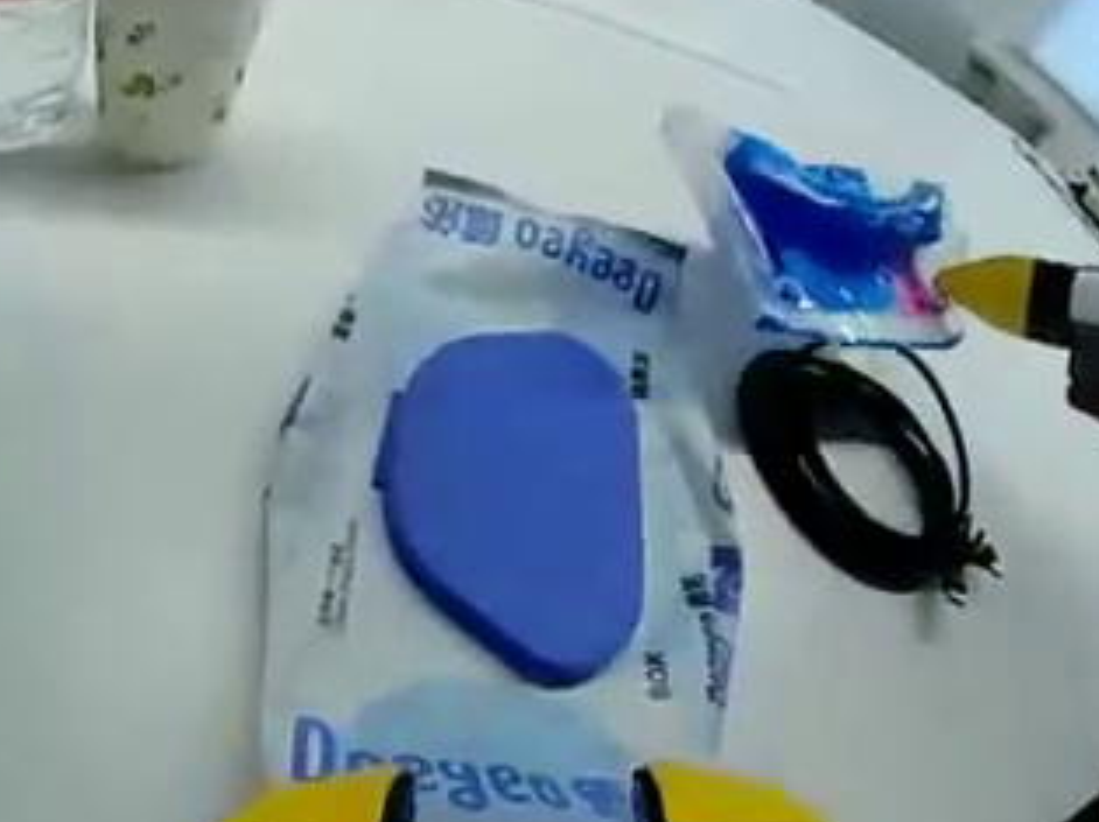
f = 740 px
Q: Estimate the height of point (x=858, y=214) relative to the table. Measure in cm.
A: It's 6.4 centimetres up.
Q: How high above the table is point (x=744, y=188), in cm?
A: Its height is 5.5 centimetres.
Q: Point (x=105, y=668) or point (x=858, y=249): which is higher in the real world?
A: It's point (x=858, y=249).
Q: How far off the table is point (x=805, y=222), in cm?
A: Its height is 5.4 centimetres.
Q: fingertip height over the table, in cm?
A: The drop is 3.7 centimetres.
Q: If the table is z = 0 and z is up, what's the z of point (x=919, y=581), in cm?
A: Its height is 0.0 centimetres.
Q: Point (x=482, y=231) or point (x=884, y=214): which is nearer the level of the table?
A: Point (x=482, y=231) is lower.
